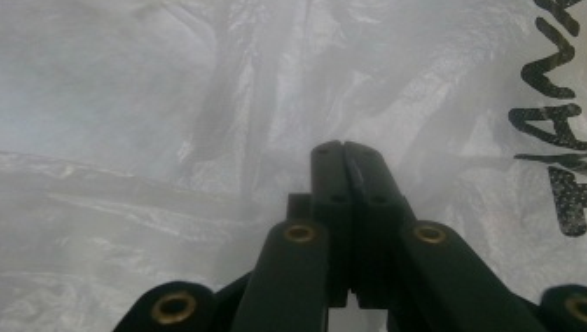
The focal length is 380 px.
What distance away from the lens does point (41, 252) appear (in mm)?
109

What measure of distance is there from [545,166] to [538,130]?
0.062ft

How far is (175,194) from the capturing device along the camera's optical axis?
11.8cm

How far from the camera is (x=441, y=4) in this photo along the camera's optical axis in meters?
0.163

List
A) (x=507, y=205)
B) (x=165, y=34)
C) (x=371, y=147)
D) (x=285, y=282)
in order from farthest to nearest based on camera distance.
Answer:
(x=165, y=34)
(x=371, y=147)
(x=507, y=205)
(x=285, y=282)

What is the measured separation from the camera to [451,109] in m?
0.127

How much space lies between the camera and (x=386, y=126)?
121 millimetres

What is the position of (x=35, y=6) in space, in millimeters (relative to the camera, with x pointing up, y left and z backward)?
(69, 111, -168)

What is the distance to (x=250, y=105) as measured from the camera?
0.137 m

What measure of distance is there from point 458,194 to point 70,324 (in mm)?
104

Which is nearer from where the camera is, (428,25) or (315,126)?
(315,126)

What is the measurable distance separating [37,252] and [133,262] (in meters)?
0.028

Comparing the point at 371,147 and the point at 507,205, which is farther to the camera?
the point at 371,147

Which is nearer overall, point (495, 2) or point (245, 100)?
point (245, 100)

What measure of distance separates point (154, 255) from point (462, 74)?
0.409 ft

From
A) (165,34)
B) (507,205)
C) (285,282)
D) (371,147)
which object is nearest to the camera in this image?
(285,282)

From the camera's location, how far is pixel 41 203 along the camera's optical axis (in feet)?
0.385

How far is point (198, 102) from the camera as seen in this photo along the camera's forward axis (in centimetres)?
13.8

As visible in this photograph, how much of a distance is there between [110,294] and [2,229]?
40 mm

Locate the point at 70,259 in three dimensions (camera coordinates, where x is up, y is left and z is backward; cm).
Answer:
(-2.6, 6.1, -10.7)

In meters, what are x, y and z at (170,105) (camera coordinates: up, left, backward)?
(0.022, 0.044, -0.138)

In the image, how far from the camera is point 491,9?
0.520 feet

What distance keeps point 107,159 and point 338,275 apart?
87 millimetres
